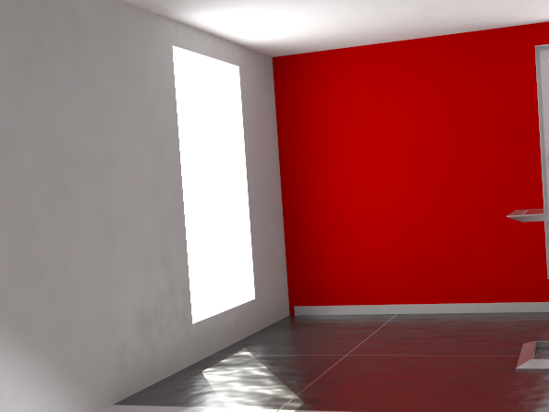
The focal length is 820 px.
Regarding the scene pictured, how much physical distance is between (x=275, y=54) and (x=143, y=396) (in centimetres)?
400

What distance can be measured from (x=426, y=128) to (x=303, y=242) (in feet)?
5.39

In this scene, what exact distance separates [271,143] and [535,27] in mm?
2656

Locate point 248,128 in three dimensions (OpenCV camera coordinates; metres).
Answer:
(-0.24, -0.70, 7.50)

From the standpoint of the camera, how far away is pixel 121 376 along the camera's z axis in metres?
5.20

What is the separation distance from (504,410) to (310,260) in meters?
3.94

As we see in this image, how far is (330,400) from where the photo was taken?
483 centimetres

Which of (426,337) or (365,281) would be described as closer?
(426,337)

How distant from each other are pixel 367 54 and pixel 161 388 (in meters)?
3.99

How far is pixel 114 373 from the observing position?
512 centimetres

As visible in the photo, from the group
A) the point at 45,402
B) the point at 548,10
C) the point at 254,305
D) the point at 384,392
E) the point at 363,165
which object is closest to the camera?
the point at 45,402

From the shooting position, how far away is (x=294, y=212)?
821 centimetres

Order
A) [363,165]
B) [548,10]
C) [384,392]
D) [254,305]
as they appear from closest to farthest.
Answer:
[384,392] < [548,10] < [254,305] < [363,165]

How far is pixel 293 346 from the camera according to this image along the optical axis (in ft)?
21.6

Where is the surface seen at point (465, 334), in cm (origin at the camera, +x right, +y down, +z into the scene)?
(154, 104, 659)

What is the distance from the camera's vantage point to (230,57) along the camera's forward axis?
7214mm

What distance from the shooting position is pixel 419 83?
7.74 meters

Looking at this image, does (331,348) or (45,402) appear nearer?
(45,402)

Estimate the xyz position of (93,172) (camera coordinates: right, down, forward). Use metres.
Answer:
(-1.11, -0.21, 5.05)

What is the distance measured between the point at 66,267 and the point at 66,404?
0.78 meters

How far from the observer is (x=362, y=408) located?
181 inches

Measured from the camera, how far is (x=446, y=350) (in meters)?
6.03

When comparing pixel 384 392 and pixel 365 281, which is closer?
pixel 384 392
